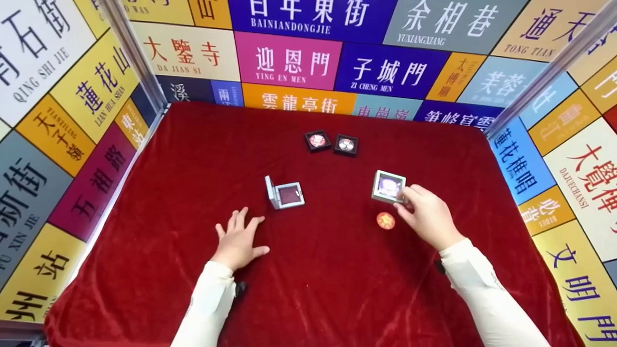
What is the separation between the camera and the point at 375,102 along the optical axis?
88.5 centimetres

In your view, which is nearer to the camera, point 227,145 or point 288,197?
point 288,197

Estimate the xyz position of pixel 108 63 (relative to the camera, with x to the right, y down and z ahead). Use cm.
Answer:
(-51.8, -30.5, 67.9)

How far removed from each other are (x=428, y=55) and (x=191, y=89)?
762 mm

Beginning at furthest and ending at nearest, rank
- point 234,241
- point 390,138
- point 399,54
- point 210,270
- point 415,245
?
1. point 390,138
2. point 399,54
3. point 415,245
4. point 234,241
5. point 210,270

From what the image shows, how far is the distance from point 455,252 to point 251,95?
0.75m

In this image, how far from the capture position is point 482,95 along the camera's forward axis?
2.722ft

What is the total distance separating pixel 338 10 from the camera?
25.15 inches

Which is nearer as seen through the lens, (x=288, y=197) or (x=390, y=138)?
(x=288, y=197)

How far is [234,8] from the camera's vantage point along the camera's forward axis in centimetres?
65.5

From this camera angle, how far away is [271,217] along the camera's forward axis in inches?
26.64

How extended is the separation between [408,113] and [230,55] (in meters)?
0.63

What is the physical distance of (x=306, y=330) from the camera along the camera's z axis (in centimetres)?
53.8

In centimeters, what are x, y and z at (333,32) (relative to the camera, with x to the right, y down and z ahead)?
(8.5, -39.3, 68.9)

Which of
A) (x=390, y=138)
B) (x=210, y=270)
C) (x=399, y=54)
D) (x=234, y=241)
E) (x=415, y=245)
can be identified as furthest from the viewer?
(x=390, y=138)

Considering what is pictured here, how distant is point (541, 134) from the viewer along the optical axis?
0.76m

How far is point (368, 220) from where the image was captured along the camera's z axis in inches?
27.05

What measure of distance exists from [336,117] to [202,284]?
0.67 metres

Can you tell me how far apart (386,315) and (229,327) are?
34.1cm

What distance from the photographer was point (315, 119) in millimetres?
899

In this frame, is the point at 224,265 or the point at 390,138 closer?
the point at 224,265

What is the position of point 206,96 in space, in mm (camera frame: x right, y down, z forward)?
(-340, -285, 894)

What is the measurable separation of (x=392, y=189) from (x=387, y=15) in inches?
17.46
